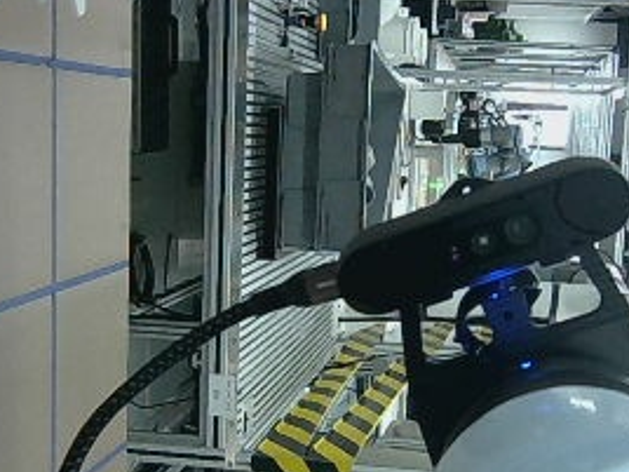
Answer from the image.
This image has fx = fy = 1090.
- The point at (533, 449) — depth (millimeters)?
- It's 175mm away.
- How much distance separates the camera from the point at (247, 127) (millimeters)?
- About 1900mm from the camera.
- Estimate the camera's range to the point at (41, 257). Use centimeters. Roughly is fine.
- Its depth is about 116cm.
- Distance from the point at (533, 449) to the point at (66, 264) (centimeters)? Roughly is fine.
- The distance is about 110cm.
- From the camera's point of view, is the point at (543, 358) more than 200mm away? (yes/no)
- Yes
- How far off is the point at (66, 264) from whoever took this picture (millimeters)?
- Looks like 1227mm.
